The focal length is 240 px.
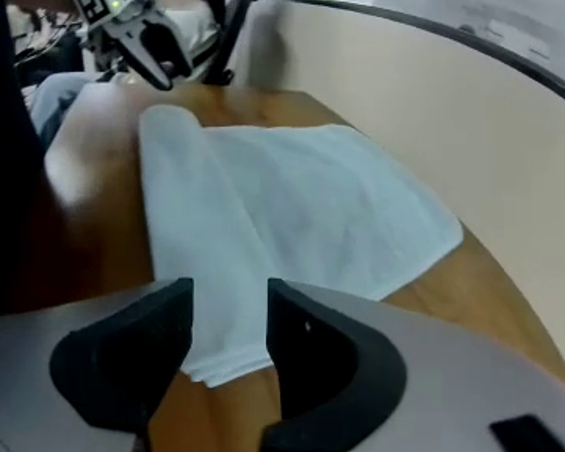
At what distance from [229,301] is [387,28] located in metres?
0.571

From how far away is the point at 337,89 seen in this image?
543 mm

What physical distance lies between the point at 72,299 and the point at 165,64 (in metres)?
0.327

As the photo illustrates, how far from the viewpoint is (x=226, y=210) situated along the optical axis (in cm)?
24.1

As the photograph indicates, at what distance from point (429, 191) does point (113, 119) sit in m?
0.547

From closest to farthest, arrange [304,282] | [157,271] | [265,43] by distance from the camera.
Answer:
[157,271], [304,282], [265,43]

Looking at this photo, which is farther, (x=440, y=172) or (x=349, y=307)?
(x=440, y=172)

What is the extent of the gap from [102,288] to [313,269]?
7.17 inches

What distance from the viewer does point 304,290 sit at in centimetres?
9.9

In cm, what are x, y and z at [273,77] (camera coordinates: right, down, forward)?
(-1.5, -53.3, 74.8)

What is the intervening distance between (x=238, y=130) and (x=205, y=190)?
0.166 metres

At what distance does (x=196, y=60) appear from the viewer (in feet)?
1.991

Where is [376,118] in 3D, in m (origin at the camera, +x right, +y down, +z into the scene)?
(0.216, -0.226, 0.483)

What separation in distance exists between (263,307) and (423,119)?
435mm

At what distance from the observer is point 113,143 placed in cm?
25.3

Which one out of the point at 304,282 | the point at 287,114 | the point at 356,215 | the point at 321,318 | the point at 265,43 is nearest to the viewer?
the point at 321,318

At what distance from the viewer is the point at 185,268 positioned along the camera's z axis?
18.6 centimetres

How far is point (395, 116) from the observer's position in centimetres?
44.5

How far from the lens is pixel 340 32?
474 mm

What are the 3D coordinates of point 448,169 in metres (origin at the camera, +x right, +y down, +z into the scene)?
(0.301, -0.084, 0.390)

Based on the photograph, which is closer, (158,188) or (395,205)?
(158,188)

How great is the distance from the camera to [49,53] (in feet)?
2.404

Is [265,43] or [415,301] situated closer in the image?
[415,301]
